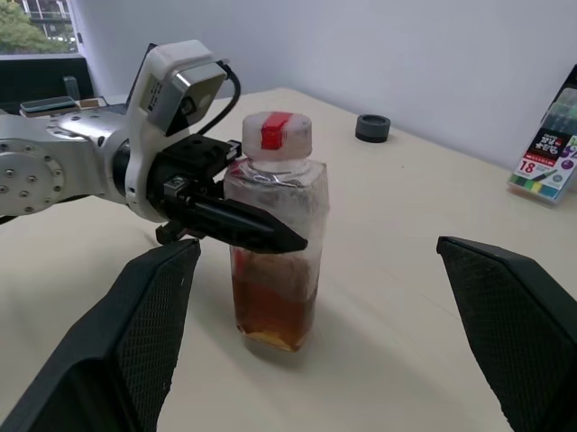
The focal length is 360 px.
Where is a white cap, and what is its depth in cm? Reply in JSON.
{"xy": [273, 135], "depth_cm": 19.4}
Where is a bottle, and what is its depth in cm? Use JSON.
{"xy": [277, 180], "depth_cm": 20.3}
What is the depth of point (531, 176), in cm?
53.5
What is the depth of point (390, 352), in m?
0.299
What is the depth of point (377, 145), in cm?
69.1
